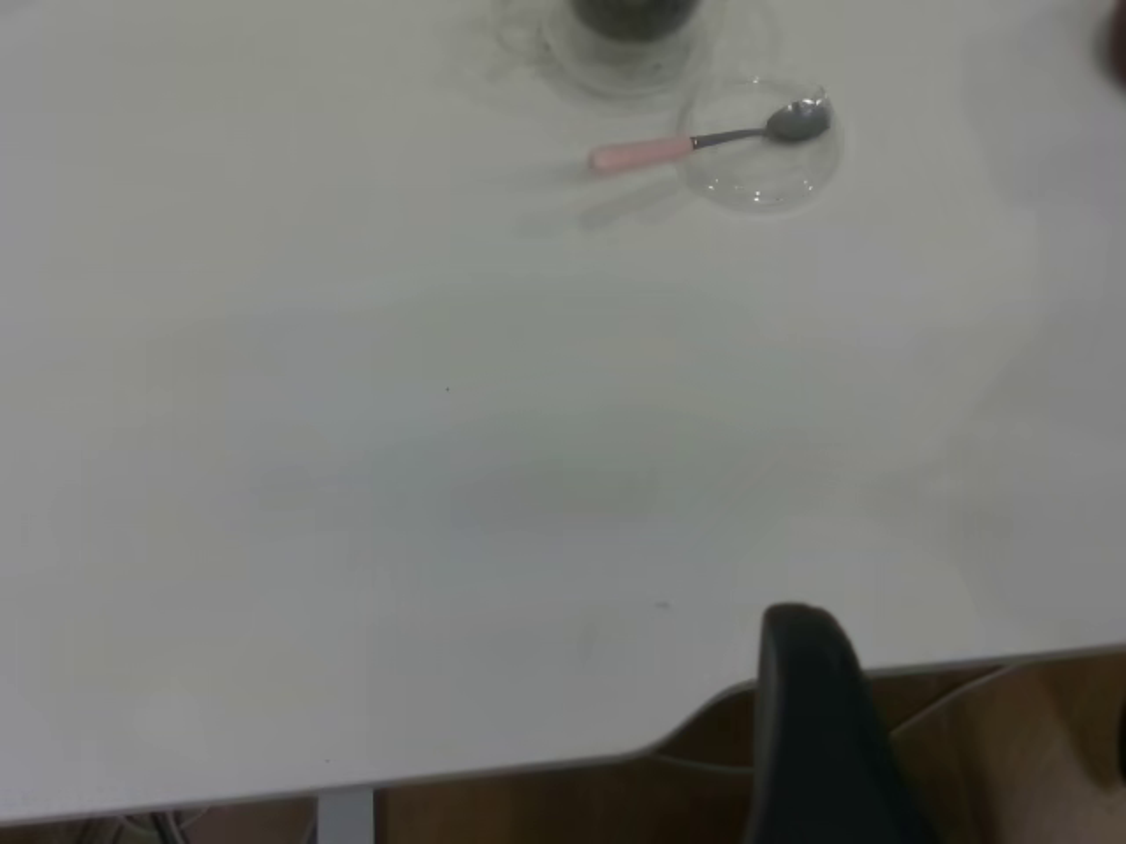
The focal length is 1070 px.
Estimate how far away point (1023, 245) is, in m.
0.555
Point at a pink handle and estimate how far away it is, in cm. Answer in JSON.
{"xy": [623, 157], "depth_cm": 57.7}
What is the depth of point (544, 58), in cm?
60.9
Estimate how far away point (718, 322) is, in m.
0.537
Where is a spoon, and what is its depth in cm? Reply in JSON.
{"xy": [799, 122], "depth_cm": 58.3}
